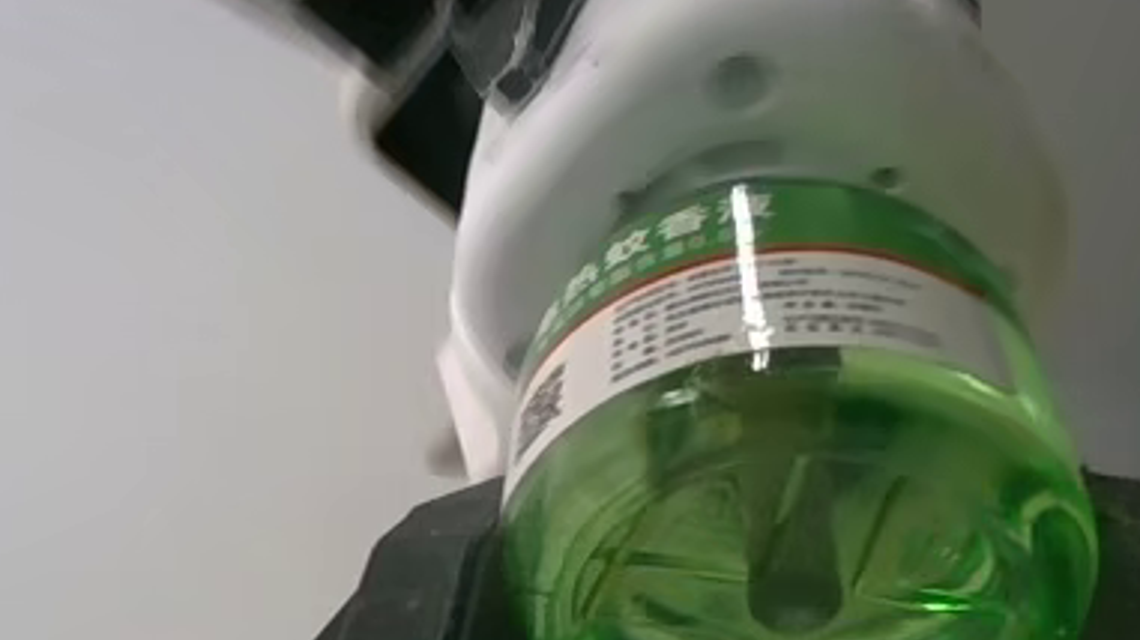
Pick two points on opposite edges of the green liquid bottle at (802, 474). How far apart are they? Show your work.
Real span ≈ 3.8 cm
Edge pixels: (507, 546), (1053, 414)
Span in pixels = √((1053 - 507)² + (546 - 414)²) = 562 px
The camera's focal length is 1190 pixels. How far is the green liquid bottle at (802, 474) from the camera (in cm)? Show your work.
Distance from the camera = focal length × real span / span in pixels = 1190 × 3.8 / 562 = 8.0 cm
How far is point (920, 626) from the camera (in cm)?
8.5
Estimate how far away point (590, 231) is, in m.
0.108
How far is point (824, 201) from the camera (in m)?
0.088
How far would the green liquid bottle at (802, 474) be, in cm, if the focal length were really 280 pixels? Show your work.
Distance from the camera = focal length × real span / span in pixels = 280 × 3.8 / 562 = 1.9 cm
